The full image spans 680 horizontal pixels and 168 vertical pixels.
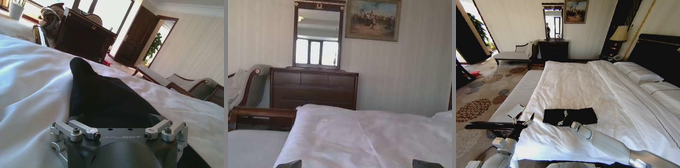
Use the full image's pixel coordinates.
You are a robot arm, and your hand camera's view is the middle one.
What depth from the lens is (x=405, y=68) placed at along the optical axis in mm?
3775

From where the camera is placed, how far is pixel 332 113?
147.8 centimetres

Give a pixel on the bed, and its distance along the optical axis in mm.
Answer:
[393, 143], 928 mm

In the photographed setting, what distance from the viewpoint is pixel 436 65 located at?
12.482 ft

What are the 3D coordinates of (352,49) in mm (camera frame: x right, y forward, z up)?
(196, 3710, 503)

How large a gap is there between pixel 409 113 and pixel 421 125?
2575 millimetres

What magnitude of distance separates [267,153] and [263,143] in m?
0.166

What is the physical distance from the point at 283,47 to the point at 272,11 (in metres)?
0.526

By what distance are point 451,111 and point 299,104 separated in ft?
6.369

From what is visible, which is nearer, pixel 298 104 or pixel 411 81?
pixel 298 104

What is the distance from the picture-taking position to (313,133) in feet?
3.419

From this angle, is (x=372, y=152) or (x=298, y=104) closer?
(x=372, y=152)

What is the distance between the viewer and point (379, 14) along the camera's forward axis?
3.698 metres

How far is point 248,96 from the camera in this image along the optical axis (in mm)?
2959

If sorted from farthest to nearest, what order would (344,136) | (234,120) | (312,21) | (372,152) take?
(312,21) > (234,120) > (344,136) > (372,152)

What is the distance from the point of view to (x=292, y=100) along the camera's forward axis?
125.62 inches

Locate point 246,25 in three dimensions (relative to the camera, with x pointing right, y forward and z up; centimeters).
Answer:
(-133.6, 358.9, 83.2)

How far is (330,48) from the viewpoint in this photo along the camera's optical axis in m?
3.650
